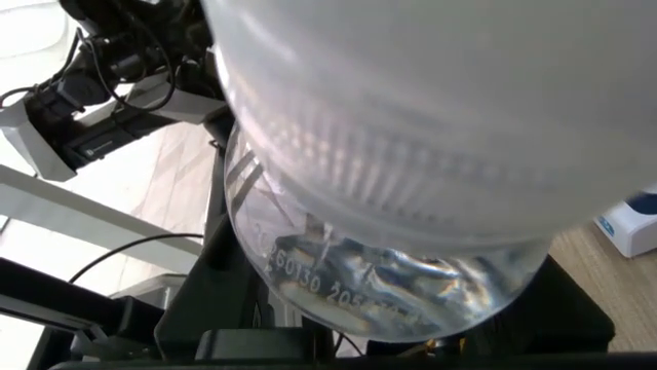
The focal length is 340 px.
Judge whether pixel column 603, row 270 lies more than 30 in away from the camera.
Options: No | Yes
No
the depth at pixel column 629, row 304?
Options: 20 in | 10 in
10 in
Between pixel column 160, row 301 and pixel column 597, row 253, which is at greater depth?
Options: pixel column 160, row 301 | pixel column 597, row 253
pixel column 160, row 301
